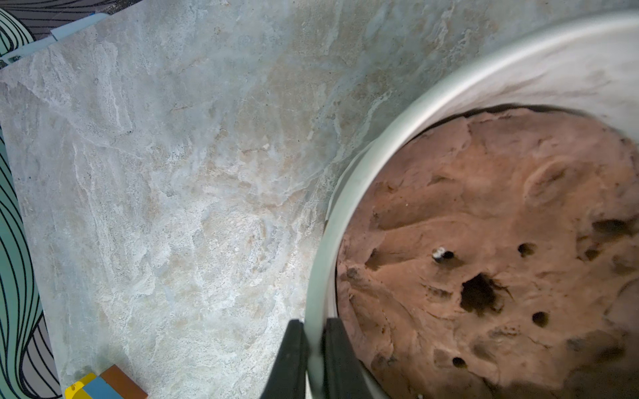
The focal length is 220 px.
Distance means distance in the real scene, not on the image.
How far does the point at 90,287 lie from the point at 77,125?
0.212 m

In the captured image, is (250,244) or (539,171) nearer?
(539,171)

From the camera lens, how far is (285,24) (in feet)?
0.838

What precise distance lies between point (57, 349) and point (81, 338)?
47mm

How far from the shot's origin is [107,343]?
1.014 ft

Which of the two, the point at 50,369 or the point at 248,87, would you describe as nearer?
the point at 248,87

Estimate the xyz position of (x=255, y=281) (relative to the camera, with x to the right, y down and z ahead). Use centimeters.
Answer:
(-7.3, 8.9, 27.0)

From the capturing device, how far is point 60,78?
0.313 m

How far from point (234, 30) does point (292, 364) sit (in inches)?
12.71

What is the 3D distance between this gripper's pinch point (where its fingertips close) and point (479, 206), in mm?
94

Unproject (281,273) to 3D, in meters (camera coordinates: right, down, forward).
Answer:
(-0.041, 0.079, 0.264)

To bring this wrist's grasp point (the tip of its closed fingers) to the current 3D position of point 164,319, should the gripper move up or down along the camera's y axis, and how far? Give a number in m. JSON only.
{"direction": "down", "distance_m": 0.094}

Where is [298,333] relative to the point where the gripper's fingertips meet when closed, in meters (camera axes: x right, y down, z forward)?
(-0.006, -0.005, -0.014)

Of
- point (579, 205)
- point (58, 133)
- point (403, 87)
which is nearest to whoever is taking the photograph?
point (579, 205)

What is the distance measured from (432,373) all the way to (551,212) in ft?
0.315

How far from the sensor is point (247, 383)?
0.904 feet

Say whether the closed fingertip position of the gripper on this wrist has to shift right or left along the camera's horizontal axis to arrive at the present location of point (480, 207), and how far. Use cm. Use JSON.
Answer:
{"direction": "right", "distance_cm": 8.0}

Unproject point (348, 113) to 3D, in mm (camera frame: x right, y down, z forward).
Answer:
(36, -91, 246)

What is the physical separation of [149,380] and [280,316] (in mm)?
208

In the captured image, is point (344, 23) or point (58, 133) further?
point (58, 133)

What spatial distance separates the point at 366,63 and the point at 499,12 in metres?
0.131

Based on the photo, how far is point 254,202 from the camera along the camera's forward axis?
0.876ft

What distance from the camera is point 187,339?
28.8cm

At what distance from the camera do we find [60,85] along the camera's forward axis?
31.4 centimetres

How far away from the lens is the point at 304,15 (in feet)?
0.824

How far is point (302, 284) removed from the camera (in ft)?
0.852

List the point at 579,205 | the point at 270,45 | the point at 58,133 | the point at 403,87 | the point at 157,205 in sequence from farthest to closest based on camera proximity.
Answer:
the point at 58,133 > the point at 157,205 > the point at 270,45 > the point at 403,87 > the point at 579,205
